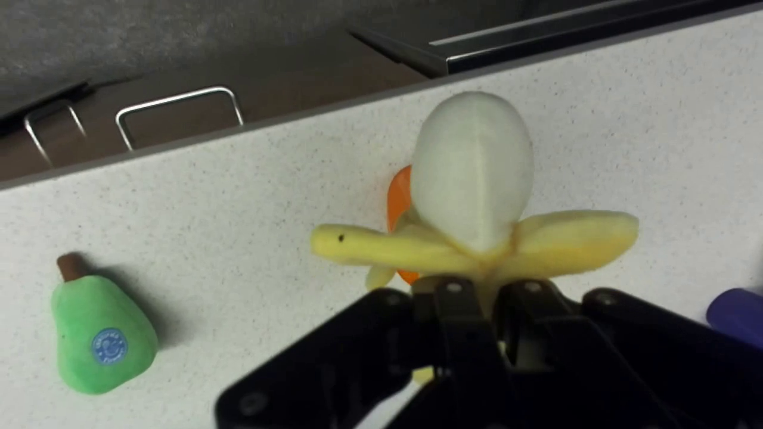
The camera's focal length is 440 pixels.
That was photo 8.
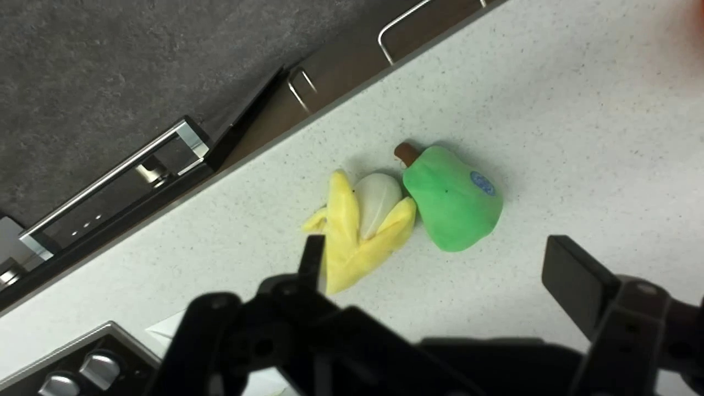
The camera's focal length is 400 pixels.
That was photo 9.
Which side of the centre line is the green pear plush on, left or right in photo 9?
Right
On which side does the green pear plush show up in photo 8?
Left
